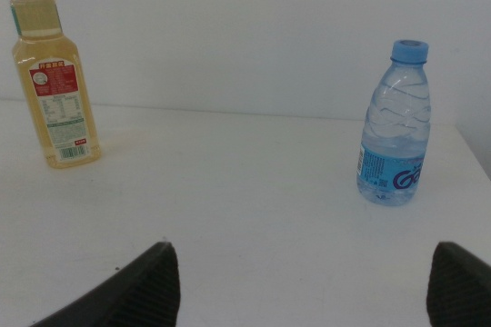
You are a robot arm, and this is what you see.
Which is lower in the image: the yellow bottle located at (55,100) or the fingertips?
the fingertips
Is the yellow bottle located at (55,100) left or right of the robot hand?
left
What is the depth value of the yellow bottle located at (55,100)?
approximately 43.7 cm
